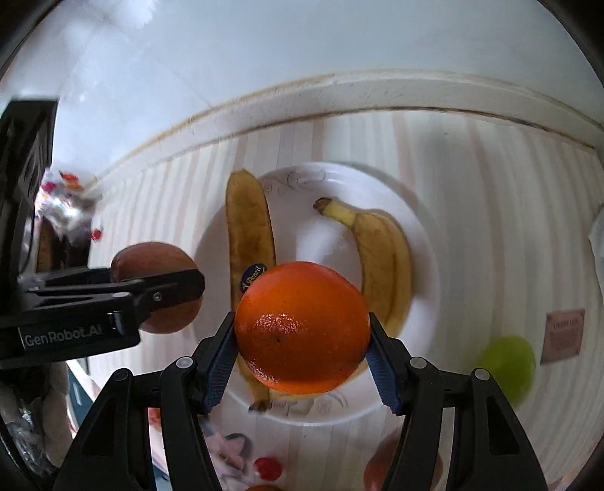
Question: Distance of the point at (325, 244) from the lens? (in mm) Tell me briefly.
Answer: The distance from the camera to the point at (325, 244) is 189 millimetres.

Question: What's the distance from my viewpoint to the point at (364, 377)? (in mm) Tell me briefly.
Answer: The camera sees the point at (364, 377) at a depth of 151 millimetres.

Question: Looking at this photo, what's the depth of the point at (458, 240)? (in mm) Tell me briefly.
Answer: From the lens, the point at (458, 240) is about 157 millimetres away.

